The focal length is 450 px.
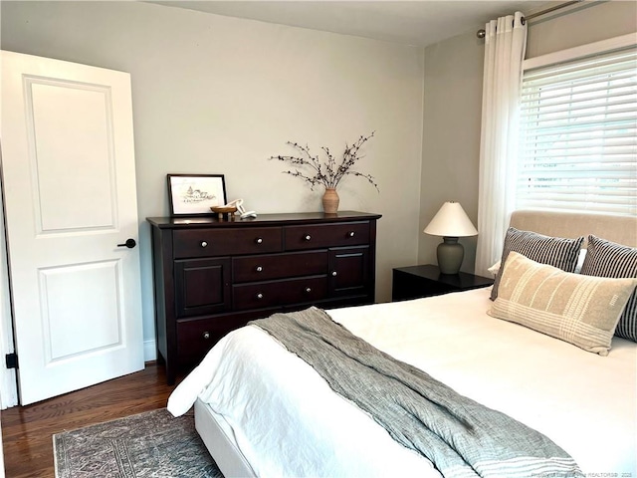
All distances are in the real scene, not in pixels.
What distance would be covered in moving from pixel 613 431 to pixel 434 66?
342cm

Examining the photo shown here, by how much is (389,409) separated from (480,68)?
10.1ft

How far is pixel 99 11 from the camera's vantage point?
9.55 ft

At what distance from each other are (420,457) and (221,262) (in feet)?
6.74

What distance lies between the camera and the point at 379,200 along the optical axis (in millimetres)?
4117

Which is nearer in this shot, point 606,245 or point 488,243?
point 606,245

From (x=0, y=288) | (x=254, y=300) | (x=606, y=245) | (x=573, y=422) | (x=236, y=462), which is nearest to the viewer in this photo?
(x=573, y=422)

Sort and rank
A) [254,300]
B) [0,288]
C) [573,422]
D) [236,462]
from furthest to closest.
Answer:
[254,300] → [0,288] → [236,462] → [573,422]

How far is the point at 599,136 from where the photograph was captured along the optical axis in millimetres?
2768

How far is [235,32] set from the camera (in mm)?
3336

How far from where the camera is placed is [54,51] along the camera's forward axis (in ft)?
9.25

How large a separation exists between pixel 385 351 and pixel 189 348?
1572mm

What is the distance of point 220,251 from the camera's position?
2922 millimetres

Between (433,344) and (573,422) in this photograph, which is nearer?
(573,422)

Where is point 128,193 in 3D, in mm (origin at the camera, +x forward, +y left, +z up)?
(2965, 1244, 297)

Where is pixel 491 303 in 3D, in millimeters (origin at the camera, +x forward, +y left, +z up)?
(2510, -959, -357)

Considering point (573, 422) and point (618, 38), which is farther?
point (618, 38)

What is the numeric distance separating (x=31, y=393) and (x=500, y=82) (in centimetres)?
367

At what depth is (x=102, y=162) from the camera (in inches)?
112

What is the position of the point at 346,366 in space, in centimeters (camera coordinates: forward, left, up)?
(160, -10, -45)

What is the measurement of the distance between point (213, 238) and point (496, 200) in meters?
2.05

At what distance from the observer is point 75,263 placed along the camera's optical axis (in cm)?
280

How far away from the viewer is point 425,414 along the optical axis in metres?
1.26
